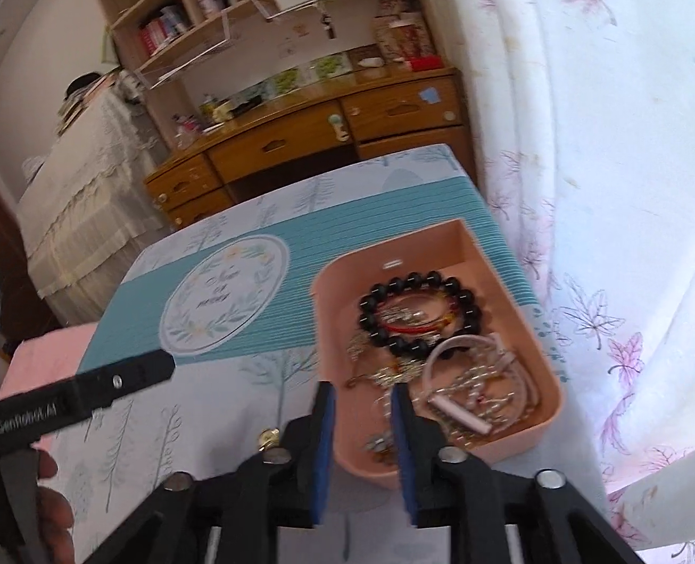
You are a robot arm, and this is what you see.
Along the viewing direction, how far away is point (x=240, y=118)?
[a] 0.6 feet [b] 1.1 feet [c] 4.3 feet [d] 2.2 feet
=> [c] 4.3 feet
Is point (x=456, y=222) further back in the scene than point (x=169, y=141)?
[a] Yes [b] No
=> [b] No
By what amount is point (x=170, y=128) deeper than point (x=327, y=305)?
[a] 2.1 feet [b] 3.8 feet [c] 6.8 feet
=> [b] 3.8 feet
Let me know the depth of point (x=603, y=270).
[a] 0.9 feet [b] 0.5 feet
=> [a] 0.9 feet
I want to know how far point (x=170, y=128) is from point (x=243, y=62).
[a] 1.7 feet [b] 1.2 feet [c] 2.5 feet
=> [a] 1.7 feet
Distance of point (x=243, y=62) from the lens?
[a] 4.7 feet [b] 7.0 feet
=> [a] 4.7 feet
If you stretched a string from point (x=456, y=222) straight to point (x=240, y=118), how long would it be?
[a] 9.8 feet [b] 4.5 feet [c] 2.1 feet [d] 1.0 feet
=> [b] 4.5 feet
